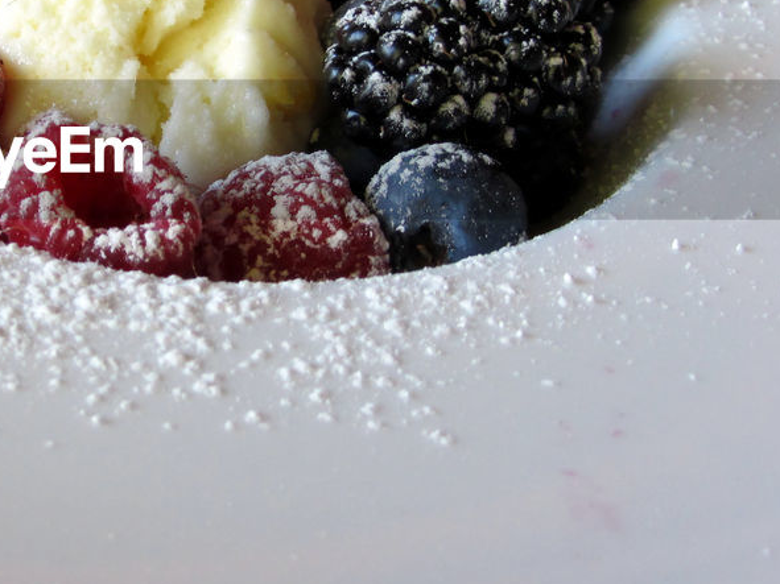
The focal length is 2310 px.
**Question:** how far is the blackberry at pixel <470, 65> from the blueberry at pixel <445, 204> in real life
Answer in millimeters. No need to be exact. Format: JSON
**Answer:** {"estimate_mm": 21}

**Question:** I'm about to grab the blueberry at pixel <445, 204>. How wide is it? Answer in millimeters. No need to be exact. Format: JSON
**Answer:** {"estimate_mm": 18}

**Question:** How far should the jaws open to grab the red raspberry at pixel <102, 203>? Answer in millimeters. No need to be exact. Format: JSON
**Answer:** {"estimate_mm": 22}

